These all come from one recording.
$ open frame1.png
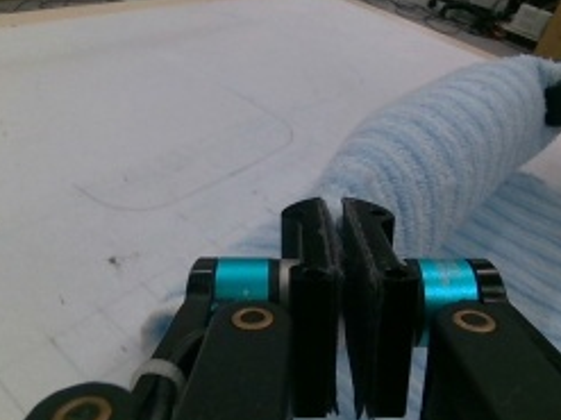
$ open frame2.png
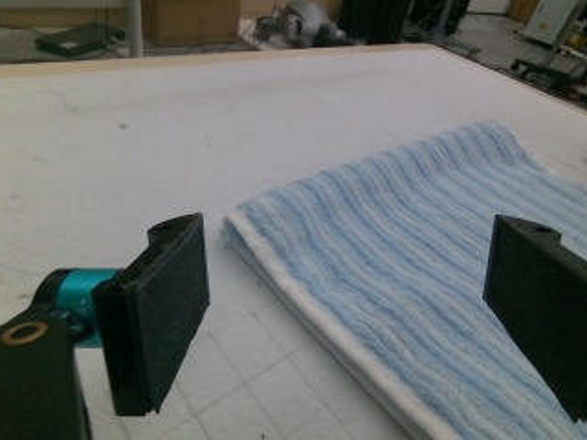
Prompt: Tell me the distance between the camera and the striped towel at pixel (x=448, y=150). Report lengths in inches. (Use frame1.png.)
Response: Roughly 7.9 inches from the viewpoint.

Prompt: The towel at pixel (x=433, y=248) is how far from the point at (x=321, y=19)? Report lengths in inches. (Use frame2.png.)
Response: It's about 102.4 inches.

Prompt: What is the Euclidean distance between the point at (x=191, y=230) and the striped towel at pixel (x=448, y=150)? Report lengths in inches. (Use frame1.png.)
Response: I'd say 4.6 inches.

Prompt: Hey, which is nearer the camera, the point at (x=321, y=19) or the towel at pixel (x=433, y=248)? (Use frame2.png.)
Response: Closer: the towel at pixel (x=433, y=248)

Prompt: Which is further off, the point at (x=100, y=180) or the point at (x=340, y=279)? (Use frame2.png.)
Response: the point at (x=100, y=180)

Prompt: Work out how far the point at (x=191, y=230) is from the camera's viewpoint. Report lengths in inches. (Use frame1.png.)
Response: The camera is 8.9 inches from the point at (x=191, y=230).

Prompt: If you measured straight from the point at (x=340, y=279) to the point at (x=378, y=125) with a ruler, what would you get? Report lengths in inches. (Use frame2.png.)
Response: 7.7 inches

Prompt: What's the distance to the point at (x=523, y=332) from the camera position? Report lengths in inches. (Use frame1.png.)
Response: Its depth is about 2.6 inches.

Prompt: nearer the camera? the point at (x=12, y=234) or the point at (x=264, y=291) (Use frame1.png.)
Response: The point at (x=264, y=291) is the nearer one.

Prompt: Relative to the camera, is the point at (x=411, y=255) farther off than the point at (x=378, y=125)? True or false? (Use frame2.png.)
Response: false

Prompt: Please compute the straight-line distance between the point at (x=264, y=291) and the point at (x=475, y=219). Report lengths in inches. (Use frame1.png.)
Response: Close to 9.0 inches.

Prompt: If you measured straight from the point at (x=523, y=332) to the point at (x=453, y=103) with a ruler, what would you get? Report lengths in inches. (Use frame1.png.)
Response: About 6.7 inches, straight-line.

